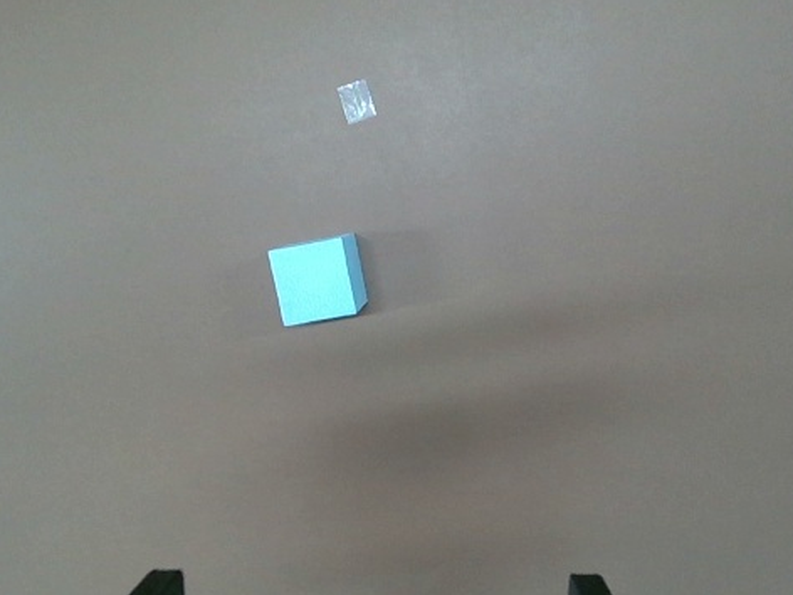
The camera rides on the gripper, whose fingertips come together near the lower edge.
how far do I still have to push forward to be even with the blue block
34.0 centimetres

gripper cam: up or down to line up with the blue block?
up

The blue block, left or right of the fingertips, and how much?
6.6 centimetres to the left

